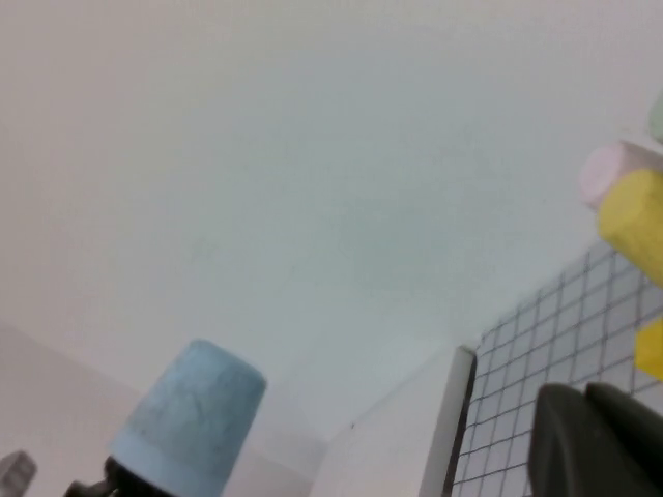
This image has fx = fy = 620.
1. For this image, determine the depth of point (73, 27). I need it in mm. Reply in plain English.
It's 685 mm away.
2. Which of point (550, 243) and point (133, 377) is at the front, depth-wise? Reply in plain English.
Point (550, 243), it seems.
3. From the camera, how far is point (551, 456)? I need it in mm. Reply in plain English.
Roughly 96 mm.
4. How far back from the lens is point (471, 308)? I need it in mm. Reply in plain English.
I'd estimate 821 mm.
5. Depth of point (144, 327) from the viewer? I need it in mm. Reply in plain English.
Depth: 1134 mm.
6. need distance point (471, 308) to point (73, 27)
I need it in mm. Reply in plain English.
Roughly 580 mm in a straight line.
